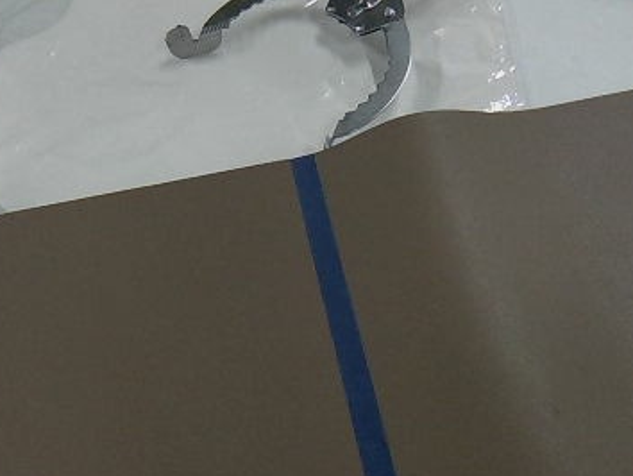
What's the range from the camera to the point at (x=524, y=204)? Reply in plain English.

About 12.9 inches.

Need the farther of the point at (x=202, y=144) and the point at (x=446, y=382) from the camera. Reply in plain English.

That would be the point at (x=202, y=144).

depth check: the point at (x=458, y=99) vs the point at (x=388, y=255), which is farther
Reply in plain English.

The point at (x=458, y=99) is further away.

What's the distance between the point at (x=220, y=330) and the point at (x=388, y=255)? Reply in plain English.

About 2.8 inches.

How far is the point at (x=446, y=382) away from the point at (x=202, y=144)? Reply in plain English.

The distance is about 10.3 inches.

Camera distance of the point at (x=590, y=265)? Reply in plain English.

Maybe 12.2 inches.

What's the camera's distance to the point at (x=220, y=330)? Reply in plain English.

Roughly 12.1 inches.

